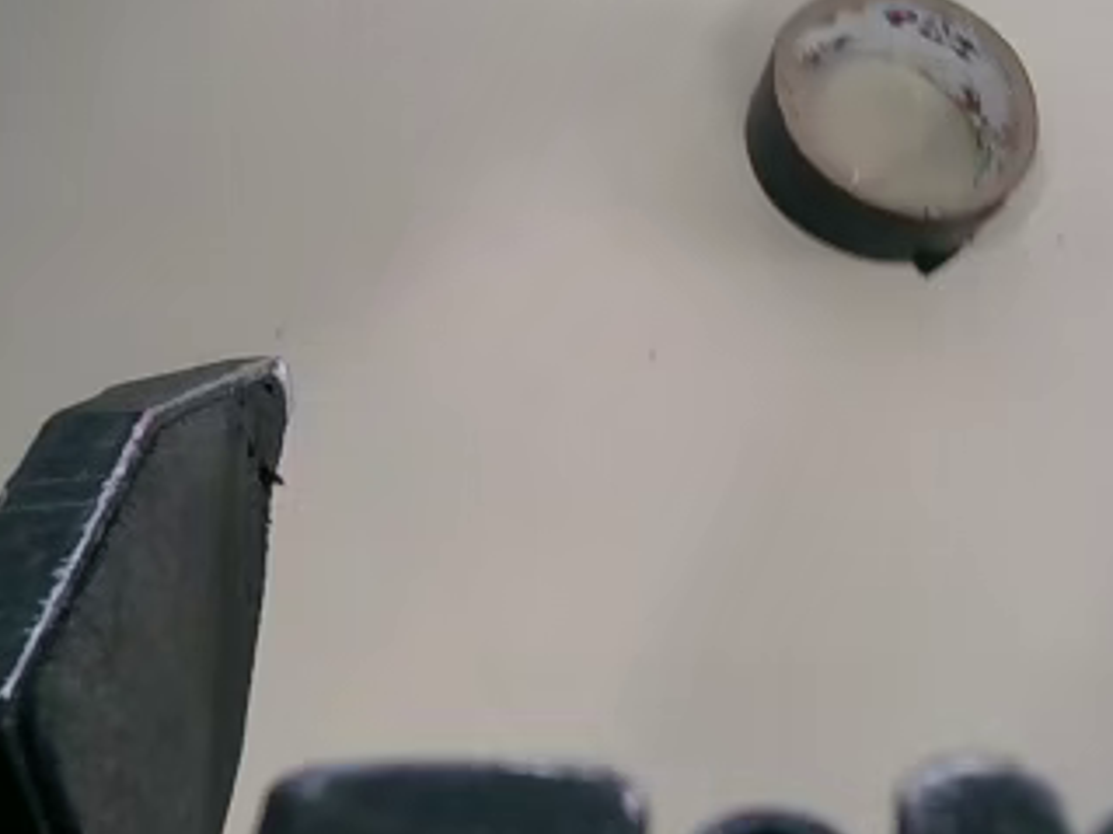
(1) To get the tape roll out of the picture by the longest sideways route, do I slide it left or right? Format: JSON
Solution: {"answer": "left"}
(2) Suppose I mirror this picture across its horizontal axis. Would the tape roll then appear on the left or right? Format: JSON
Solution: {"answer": "right"}
